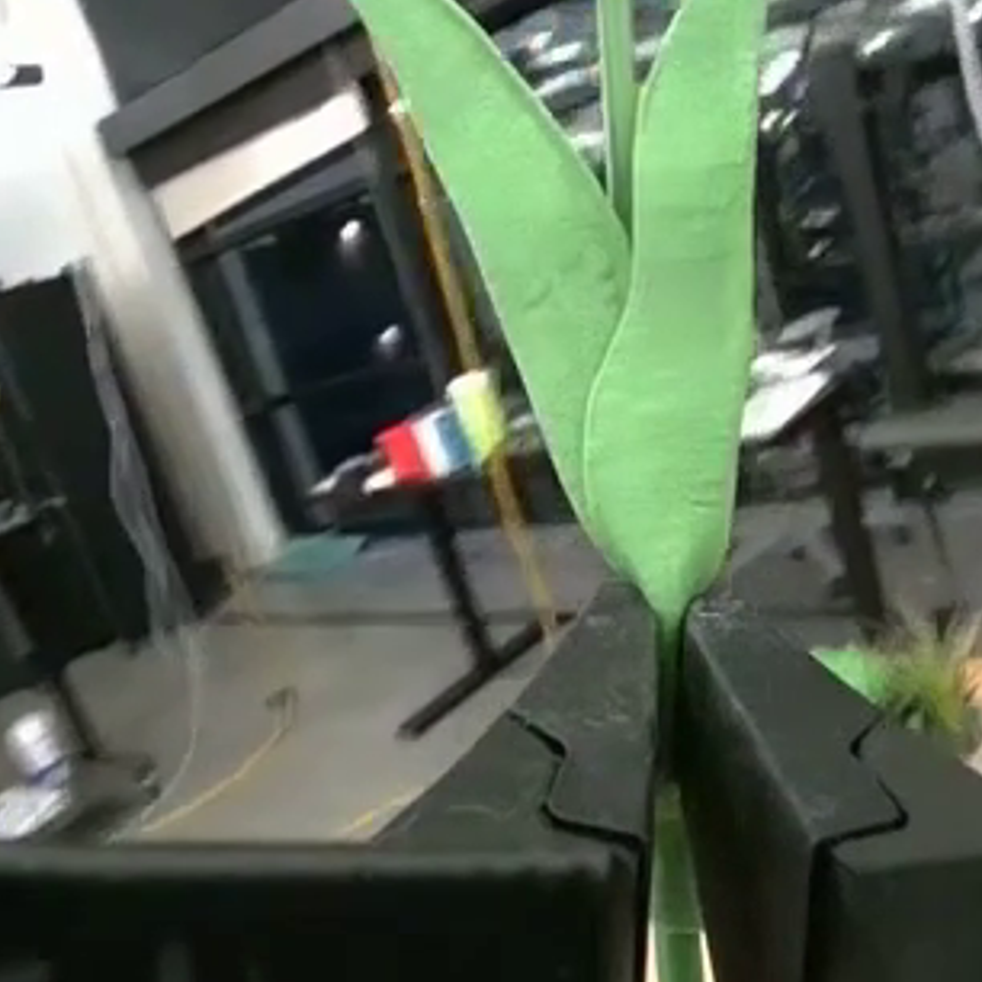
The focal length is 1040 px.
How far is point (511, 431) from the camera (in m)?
2.526
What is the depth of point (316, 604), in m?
4.426
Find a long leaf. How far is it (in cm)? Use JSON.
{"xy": [547, 239], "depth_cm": 10.5}
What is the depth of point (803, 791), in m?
0.064
